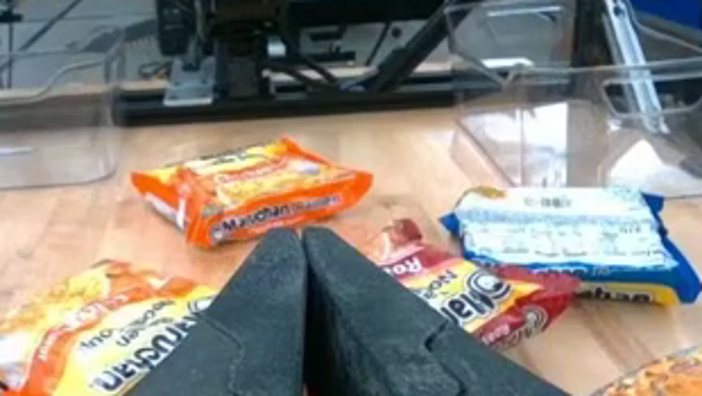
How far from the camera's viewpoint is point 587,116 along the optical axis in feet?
1.78

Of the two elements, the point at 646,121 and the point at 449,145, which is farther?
the point at 449,145

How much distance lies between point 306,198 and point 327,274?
1.442 feet

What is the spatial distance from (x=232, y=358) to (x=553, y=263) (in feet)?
1.28

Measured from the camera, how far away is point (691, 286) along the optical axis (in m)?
0.42

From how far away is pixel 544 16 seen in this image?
739 millimetres

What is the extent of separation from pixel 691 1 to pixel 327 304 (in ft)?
8.49

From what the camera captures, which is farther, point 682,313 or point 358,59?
point 358,59

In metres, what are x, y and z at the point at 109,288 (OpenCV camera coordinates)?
(-0.134, 0.050, 0.396)

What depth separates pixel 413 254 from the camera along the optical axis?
1.319ft

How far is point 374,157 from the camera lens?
0.65m

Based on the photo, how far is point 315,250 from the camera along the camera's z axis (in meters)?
0.10

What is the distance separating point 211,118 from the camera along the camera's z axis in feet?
2.43

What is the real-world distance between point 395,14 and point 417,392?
1099mm

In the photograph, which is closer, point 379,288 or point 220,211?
point 379,288

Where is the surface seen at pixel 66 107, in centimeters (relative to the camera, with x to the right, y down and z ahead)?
(-24.9, -7.9, 61.2)

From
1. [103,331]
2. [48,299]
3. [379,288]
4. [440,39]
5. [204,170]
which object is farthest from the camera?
[440,39]

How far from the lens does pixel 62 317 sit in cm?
36.3

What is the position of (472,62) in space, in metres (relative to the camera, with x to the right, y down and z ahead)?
(0.097, -0.113, 0.622)

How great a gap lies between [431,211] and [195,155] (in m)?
0.23

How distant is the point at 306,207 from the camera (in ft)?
1.73

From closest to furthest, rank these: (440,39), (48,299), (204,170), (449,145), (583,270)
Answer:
(48,299), (583,270), (204,170), (449,145), (440,39)

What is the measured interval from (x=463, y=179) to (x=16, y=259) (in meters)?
0.34
